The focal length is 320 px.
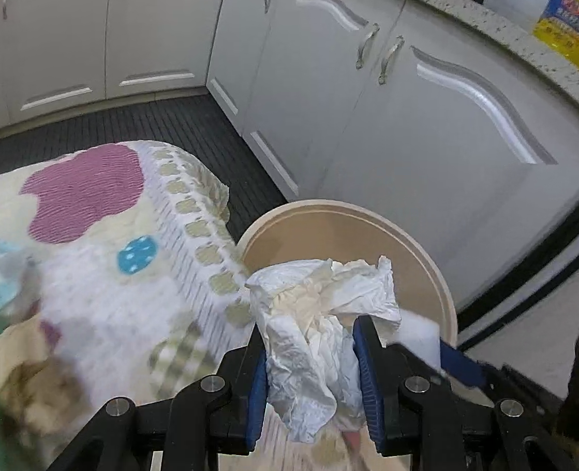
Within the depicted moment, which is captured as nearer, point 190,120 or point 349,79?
point 349,79

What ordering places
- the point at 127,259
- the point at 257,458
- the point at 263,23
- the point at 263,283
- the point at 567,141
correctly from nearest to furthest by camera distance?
the point at 263,283 < the point at 257,458 < the point at 127,259 < the point at 567,141 < the point at 263,23

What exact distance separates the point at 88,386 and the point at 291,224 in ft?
0.964

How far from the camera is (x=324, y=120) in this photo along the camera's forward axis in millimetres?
729

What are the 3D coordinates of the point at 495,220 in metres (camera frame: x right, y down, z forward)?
(0.328, -0.028, 0.433)

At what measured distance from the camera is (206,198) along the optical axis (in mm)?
274

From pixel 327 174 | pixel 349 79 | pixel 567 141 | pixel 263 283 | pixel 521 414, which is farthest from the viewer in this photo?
pixel 327 174

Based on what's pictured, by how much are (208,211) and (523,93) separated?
1.466 feet

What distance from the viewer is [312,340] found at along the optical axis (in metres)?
0.106

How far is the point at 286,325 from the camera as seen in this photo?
0.339 feet

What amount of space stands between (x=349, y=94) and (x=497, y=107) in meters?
0.336

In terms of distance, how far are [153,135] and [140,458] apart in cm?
123.0

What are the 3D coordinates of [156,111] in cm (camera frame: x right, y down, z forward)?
(-57.3, -53.0, 120.9)

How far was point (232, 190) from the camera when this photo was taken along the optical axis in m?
0.998

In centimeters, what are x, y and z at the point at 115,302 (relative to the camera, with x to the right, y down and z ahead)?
(-11.8, 4.3, 18.9)

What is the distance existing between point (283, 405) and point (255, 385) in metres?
0.021

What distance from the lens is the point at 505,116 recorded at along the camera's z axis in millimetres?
372

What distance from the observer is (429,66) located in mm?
455

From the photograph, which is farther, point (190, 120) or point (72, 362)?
point (190, 120)

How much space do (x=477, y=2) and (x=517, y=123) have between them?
485 millimetres

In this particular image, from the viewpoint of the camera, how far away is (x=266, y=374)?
0.095 m

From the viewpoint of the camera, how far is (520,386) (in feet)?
0.515

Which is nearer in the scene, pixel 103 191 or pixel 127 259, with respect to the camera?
pixel 127 259
